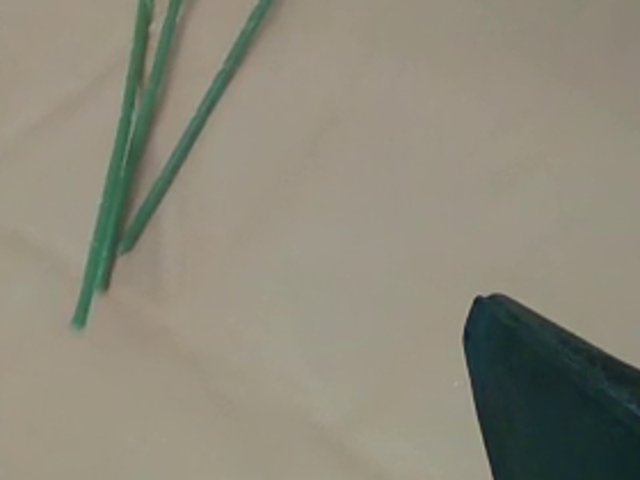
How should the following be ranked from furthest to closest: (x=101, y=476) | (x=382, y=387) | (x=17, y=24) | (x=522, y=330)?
(x=17, y=24) > (x=101, y=476) > (x=382, y=387) > (x=522, y=330)

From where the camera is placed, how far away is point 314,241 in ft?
1.083

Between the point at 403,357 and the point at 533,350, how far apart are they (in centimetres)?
19.1

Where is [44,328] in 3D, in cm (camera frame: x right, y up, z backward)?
(-12.5, -4.0, -40.0)

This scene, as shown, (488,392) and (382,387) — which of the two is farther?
(382,387)

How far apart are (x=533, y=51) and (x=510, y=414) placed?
18.6 cm

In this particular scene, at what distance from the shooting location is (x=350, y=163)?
32.4 cm

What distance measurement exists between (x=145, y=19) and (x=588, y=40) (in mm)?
184

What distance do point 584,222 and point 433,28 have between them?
83 millimetres

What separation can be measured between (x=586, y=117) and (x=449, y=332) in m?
0.081

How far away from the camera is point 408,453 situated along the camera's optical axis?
30.9cm

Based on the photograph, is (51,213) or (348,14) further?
(51,213)

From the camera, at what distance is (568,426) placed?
0.362 ft

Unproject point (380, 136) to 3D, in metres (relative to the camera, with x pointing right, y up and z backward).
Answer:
(0.021, 0.037, -0.318)

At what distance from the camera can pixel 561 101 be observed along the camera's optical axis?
0.943 ft

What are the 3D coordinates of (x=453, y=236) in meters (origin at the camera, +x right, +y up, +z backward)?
(0.043, 0.002, -0.304)

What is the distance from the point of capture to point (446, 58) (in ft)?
1.006

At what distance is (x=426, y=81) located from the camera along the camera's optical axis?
0.310 m

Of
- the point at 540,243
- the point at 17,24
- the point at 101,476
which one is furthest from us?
the point at 17,24

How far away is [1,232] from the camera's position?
0.417m

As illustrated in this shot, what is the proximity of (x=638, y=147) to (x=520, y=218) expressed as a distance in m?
0.041

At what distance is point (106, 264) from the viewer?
0.377 m

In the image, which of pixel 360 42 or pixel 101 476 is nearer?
pixel 360 42
